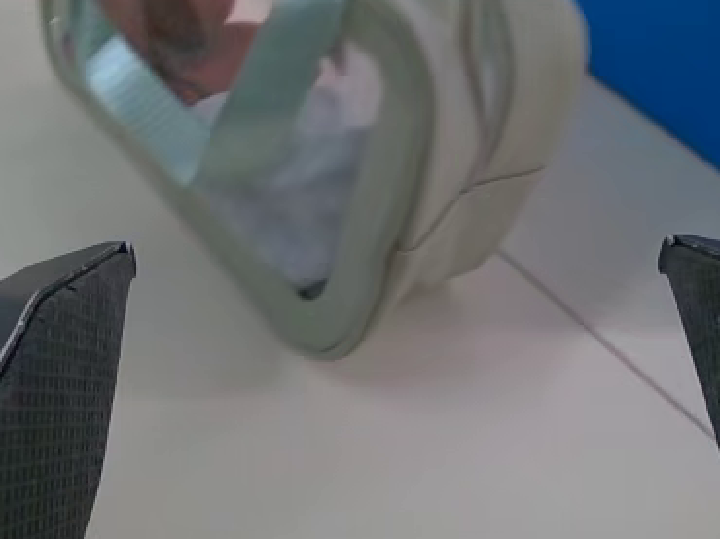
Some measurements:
Which object lies further away from the lens, the spot at (x=82, y=294) or the spot at (x=304, y=288)?
The spot at (x=304, y=288)
From where this photo was taken, how far away is the spot at (x=69, y=259), in millimetres?
93 mm
Estimate the camera's range to the pouch located at (x=296, y=55). (Unit: millimetres)
225 mm
